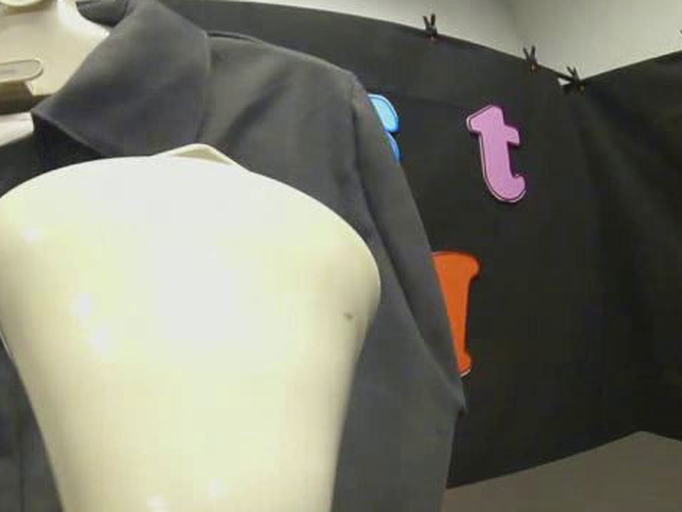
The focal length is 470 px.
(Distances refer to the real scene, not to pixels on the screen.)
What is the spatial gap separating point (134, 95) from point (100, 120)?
24mm

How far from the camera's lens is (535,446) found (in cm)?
112.8

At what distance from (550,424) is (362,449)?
3.939 feet

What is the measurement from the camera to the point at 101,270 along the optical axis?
3.07 inches

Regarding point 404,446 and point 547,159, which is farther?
point 547,159

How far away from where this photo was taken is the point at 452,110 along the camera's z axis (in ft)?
3.90

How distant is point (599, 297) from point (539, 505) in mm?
1051

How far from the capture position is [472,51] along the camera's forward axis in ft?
4.22

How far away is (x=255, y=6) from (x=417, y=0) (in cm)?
58.8

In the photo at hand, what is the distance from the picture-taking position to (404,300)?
0.23m

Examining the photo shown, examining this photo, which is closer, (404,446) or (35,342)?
(35,342)

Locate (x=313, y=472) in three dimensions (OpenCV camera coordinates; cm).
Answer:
(-0.3, 4.9, 8.4)

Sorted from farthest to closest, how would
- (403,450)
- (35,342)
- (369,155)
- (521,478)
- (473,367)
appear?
(473,367), (521,478), (369,155), (403,450), (35,342)

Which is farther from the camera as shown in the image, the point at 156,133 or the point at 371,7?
the point at 371,7

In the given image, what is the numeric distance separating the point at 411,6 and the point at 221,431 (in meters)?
1.58

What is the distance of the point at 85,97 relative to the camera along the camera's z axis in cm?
17.3

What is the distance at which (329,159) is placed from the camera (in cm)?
23.8

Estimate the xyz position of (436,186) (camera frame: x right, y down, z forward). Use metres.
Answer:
(0.241, -0.196, 1.121)

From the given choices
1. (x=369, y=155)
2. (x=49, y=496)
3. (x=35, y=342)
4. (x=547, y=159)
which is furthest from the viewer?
(x=547, y=159)

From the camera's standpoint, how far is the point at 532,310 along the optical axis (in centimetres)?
116.8

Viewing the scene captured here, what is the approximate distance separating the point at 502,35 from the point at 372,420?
1.71m

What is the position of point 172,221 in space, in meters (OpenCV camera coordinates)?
(-0.032, -0.008, 0.085)

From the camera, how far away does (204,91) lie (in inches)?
8.56
